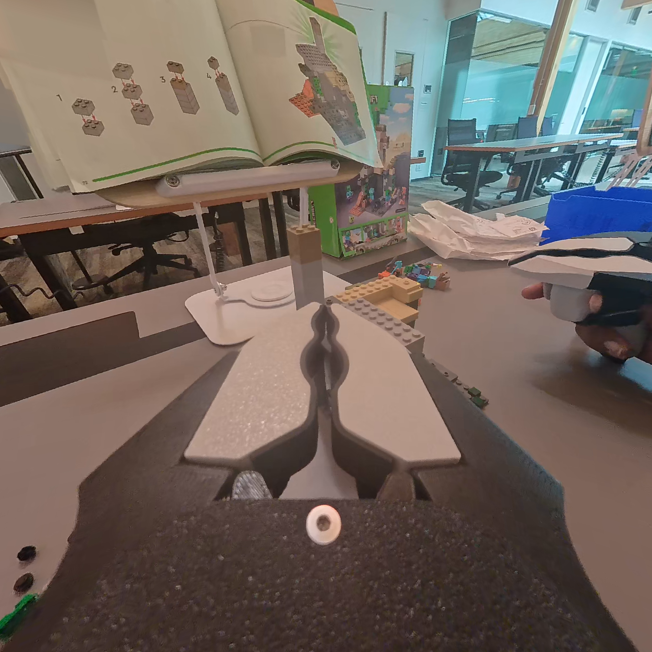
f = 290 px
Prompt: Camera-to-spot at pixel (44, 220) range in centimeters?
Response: 118.4 cm from the camera.

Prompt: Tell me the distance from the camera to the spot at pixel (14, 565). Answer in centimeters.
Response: 16.9 cm, roughly.

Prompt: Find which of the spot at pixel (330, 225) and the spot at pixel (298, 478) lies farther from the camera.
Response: It would be the spot at pixel (330, 225).

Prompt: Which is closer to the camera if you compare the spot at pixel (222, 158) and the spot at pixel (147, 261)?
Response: The spot at pixel (222, 158), I think.

